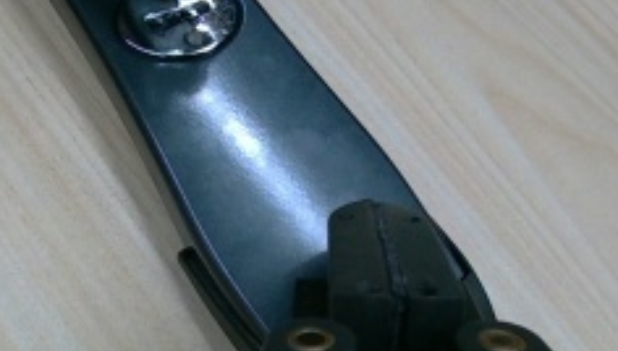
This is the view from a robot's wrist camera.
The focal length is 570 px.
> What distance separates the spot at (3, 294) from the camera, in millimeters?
110 millimeters.
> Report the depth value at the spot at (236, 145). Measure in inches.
4.7 inches.
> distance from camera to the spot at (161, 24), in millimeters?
128 millimeters.
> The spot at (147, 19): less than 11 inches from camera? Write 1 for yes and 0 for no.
1
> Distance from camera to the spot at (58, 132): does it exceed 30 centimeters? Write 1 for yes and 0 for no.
0
